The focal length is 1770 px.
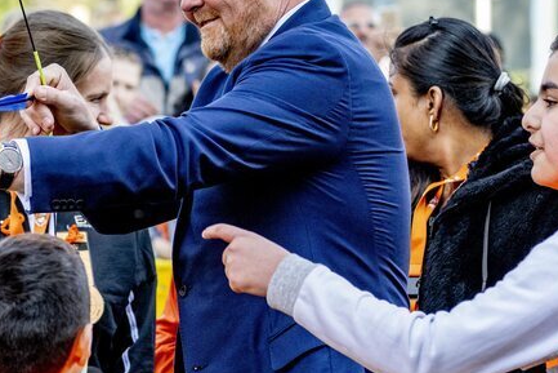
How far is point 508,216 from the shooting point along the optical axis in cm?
440

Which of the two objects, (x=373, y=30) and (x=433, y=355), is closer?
(x=433, y=355)

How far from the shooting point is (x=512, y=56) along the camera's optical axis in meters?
53.9

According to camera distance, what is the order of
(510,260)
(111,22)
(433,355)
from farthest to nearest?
(111,22), (510,260), (433,355)

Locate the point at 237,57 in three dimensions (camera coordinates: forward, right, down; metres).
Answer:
(3.90, -0.09, -0.28)

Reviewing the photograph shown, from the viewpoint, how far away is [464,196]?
14.5 feet

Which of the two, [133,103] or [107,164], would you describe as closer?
[107,164]

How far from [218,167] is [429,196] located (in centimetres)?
141

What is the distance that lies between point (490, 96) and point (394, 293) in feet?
3.81

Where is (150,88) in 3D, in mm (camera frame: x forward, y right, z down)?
(10010, -730, -555)

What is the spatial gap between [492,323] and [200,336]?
2.36 feet

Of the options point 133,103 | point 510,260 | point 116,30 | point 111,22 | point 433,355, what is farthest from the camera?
point 111,22

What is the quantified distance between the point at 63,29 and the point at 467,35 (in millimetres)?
1081

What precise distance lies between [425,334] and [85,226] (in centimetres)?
182

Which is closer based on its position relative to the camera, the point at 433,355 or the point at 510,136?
the point at 433,355

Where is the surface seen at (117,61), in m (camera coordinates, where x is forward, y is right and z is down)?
(8.28, -0.75, -0.59)

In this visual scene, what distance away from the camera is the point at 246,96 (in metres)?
3.57

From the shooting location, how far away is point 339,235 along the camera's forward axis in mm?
3675

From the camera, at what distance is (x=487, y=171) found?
14.6 ft

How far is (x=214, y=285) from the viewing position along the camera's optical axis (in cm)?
370

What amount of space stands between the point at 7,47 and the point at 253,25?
1.05m

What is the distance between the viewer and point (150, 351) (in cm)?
494

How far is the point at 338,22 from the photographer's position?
385 centimetres
